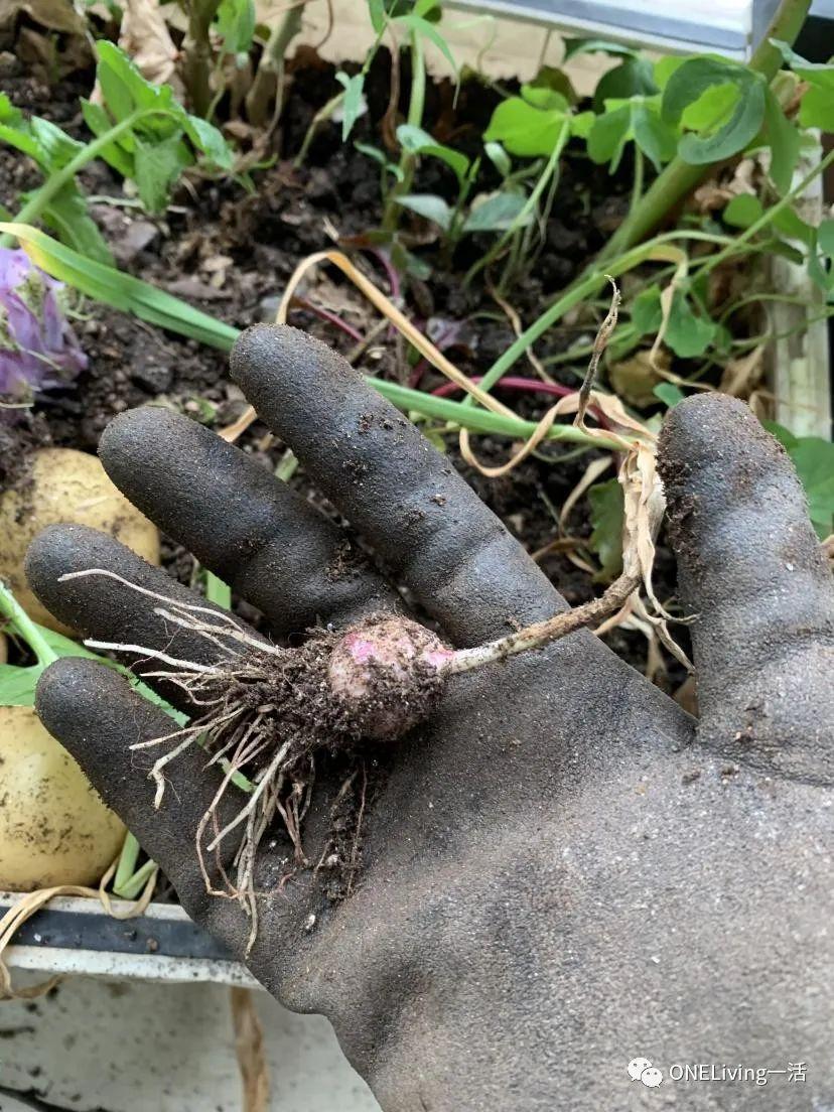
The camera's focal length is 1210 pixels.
Between the spot at <797, 893> and the small pink root vegetable at <306, 711>, the one more in the foreground is the spot at <797, 893>.
The camera sees the glove finger at <392, 484> at a depth of 24.4 centimeters.
The pink radish bulb lies at roughly 23.0 centimeters from the camera.
Ranking the spot at <471, 552> and the spot at <744, 210> by depth, the farther comes out as the spot at <744, 210>.
The estimated distance from the spot at <78, 80> to the glove finger at <392, 484> is 17.0 centimeters.
The camera depth at the spot at <78, 80> is 33.1 centimeters.
The distance separating the pink radish bulb at <387, 675> and the spot at <744, 210> is roughly 15.5 centimeters.
The direct distance between the small pink root vegetable at <306, 711> and the spot at <797, 893> works out to 9.7 centimeters.
